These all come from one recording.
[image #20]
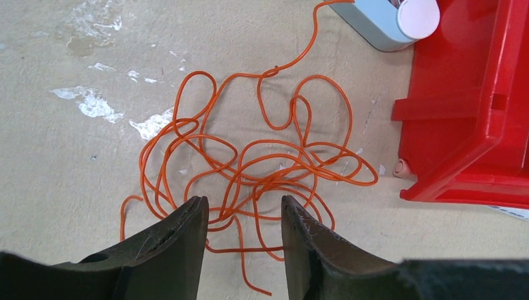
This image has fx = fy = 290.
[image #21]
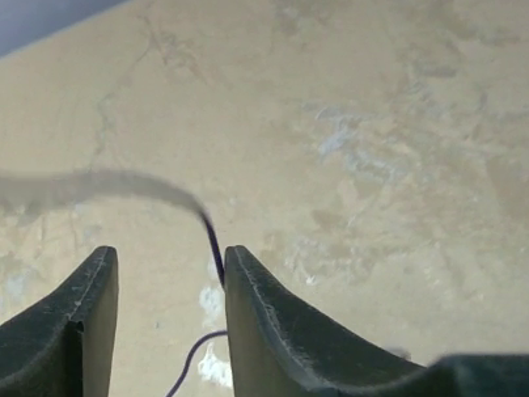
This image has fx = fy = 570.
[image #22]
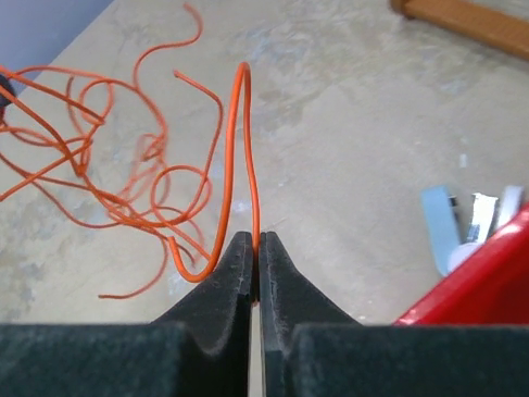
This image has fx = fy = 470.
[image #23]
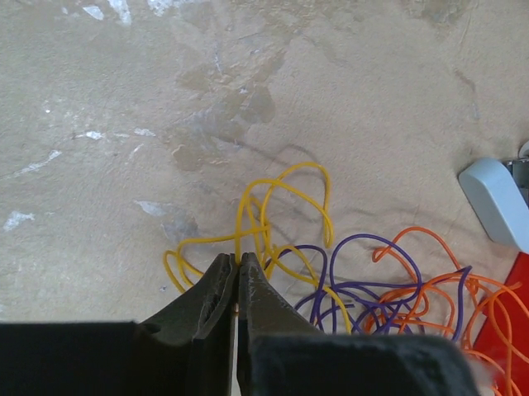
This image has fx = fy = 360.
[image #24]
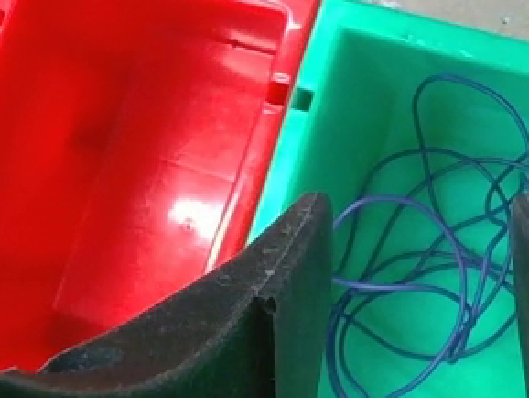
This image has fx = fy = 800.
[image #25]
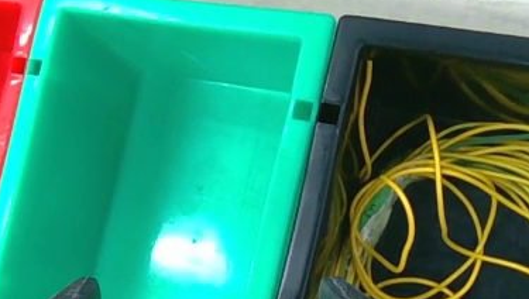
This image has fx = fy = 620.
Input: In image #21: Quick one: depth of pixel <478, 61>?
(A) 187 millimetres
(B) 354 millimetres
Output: (B)
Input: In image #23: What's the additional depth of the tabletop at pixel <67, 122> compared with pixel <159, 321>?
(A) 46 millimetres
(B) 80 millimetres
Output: (B)
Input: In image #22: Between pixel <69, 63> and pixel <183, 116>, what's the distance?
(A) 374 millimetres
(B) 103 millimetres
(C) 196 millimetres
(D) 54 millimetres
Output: (C)
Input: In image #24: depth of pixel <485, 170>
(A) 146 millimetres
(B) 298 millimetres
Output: (B)
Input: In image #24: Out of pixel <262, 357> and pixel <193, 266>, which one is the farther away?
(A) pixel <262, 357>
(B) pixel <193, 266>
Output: (B)
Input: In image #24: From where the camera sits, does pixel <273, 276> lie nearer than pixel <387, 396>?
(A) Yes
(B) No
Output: (A)
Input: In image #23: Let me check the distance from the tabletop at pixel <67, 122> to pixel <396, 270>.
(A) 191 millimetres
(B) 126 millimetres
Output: (A)
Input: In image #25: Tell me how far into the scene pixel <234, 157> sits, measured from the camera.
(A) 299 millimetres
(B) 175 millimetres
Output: (A)
